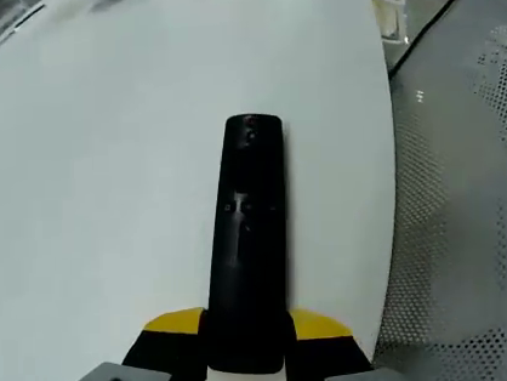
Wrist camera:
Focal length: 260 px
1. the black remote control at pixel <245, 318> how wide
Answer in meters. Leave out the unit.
0.035
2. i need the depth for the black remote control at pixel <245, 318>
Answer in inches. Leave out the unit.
3.9
